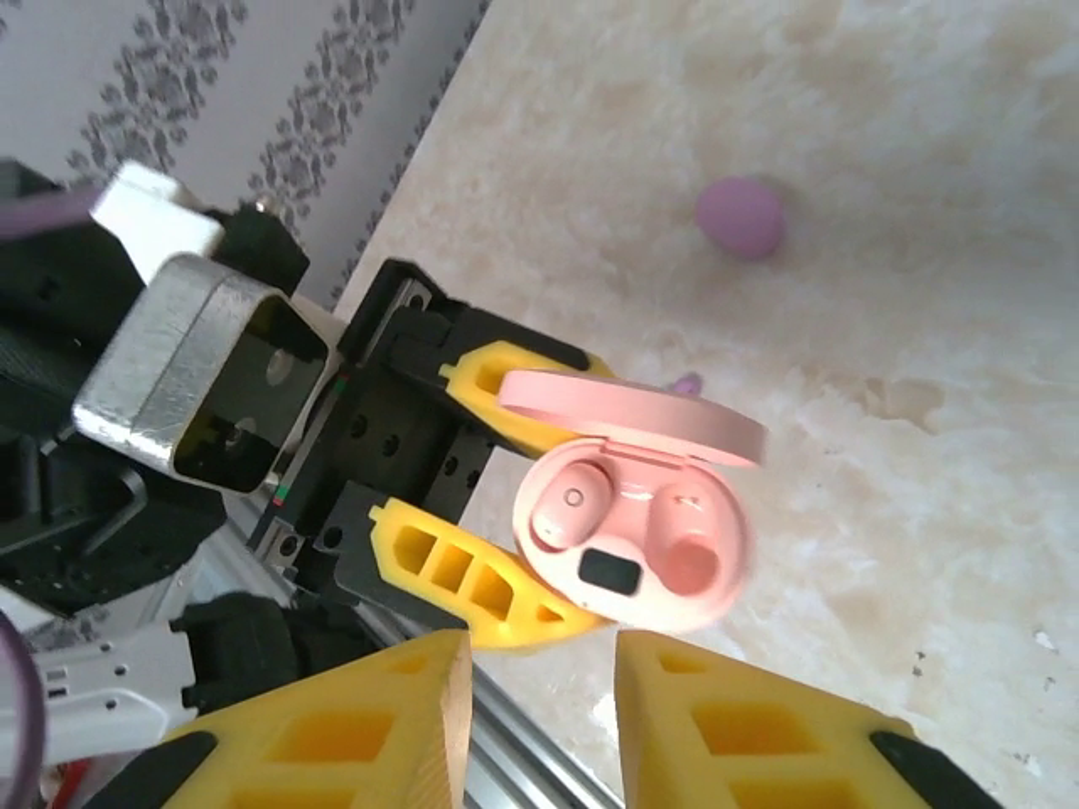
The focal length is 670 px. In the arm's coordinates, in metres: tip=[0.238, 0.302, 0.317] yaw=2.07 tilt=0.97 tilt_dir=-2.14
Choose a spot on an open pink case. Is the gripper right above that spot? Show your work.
Open pink case: pixel (661, 543)
Going straight down, the gripper lands at: (887, 656)
Gap right in the picture ≈ -0.007 m
Gap up in the picture ≈ 0.024 m
Picture right, in the arm's axes = (cos(yaw), sin(yaw)) = (cos(2.07), sin(2.07)) = (-0.479, 0.878)
Picture up, in the arm's axes = (-sin(yaw), cos(yaw)) = (-0.878, -0.479)
Move = gap right × picture right + gap up × picture up = -0.007 × (-0.479, 0.878) + 0.024 × (-0.878, -0.479) = (-0.018, -0.018) m
New position = tip + move = (0.238, 0.302) + (-0.018, -0.018) = (0.220, 0.284) m
Distance to move = √((-0.018)² + (-0.018)²) = 0.025 m
Lined up (within 0.02 m)? 0.025 ≥ 0.02, so no
